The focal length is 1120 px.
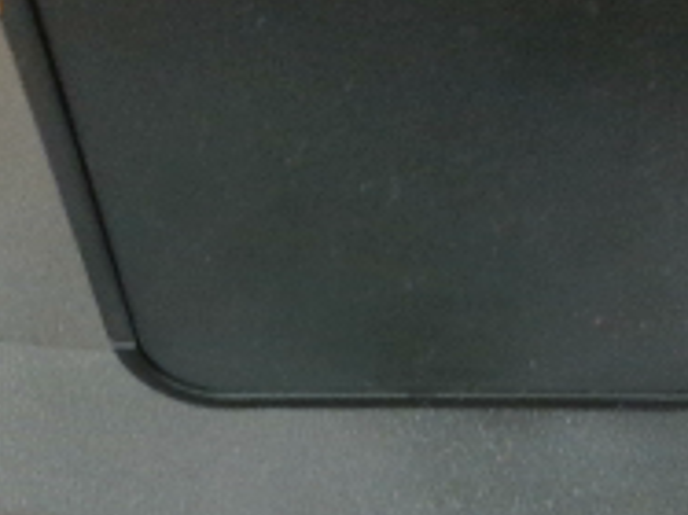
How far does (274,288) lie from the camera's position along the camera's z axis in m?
0.191

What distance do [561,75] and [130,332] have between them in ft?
0.288

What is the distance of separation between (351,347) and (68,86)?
0.068m

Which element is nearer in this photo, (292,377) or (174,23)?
(174,23)

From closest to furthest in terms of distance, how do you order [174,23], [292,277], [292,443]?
[174,23], [292,277], [292,443]

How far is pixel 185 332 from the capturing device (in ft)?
0.654

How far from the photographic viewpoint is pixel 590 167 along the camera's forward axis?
0.556 ft

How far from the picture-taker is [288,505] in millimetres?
311

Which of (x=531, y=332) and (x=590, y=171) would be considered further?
(x=531, y=332)

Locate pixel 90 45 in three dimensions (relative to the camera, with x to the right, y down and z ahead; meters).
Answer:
(-0.036, -0.030, 0.159)

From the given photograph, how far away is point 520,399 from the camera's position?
0.206 m

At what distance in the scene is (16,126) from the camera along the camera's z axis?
0.453m

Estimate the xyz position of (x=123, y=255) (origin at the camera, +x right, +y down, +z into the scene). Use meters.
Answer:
(-0.037, 0.000, 0.187)

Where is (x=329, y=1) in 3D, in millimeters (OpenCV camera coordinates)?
(-2, -34, 152)

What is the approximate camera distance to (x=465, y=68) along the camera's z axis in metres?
0.159

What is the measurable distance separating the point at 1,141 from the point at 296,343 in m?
0.284

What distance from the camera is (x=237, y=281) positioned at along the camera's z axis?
0.190 meters

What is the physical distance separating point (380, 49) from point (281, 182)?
0.093ft

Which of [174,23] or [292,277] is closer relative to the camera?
[174,23]

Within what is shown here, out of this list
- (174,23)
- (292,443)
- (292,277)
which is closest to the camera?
(174,23)

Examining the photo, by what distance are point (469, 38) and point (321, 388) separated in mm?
78

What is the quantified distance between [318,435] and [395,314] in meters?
0.141

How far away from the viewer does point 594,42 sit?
0.155m
